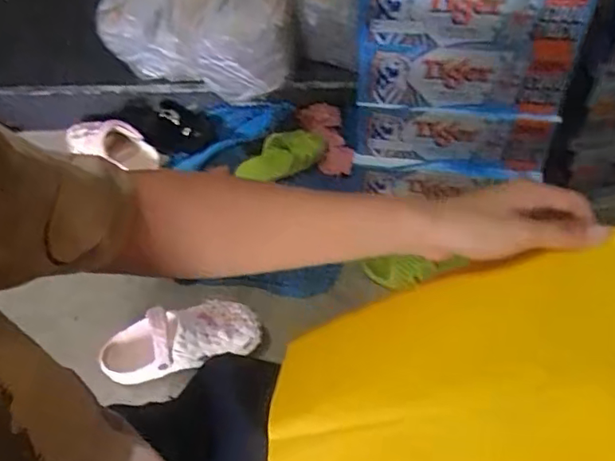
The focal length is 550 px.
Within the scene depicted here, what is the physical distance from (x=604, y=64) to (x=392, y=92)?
357 mm

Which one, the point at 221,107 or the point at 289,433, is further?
the point at 221,107

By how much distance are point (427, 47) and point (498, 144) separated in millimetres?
238

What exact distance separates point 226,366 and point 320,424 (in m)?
0.099

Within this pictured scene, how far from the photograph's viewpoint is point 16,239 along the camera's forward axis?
0.311 metres

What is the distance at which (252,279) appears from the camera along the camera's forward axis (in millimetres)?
1047

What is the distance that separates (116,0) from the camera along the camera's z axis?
3.962 ft

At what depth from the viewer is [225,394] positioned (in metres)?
0.423

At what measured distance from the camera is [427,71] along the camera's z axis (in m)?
0.972

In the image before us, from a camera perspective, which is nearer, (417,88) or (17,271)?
(17,271)

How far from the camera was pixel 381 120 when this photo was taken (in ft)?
3.415

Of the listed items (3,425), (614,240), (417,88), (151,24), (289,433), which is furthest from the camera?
(151,24)

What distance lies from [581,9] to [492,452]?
0.792 m

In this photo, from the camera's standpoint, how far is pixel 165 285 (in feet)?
3.500

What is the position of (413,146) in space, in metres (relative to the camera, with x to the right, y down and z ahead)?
(0.204, -0.163, 1.070)

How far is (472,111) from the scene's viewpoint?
1008 mm

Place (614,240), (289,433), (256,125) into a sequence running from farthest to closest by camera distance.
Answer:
(256,125) > (614,240) > (289,433)

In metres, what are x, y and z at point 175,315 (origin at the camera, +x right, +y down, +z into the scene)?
(-0.214, 0.138, 0.896)

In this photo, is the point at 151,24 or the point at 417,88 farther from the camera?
the point at 151,24

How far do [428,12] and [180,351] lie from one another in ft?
2.202

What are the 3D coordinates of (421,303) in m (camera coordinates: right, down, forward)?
(0.092, 0.059, 0.444)

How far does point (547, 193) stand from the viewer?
44.6cm

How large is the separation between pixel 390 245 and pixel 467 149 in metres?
0.675
